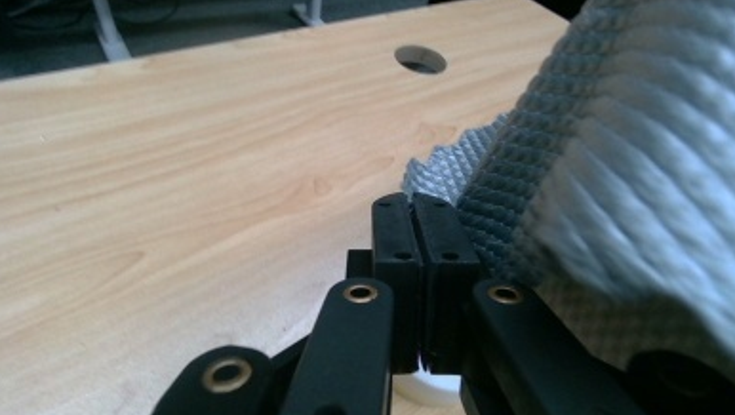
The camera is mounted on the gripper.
depth at the cloth at (619, 138):
6.4 centimetres.
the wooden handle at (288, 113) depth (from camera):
Not in the image.
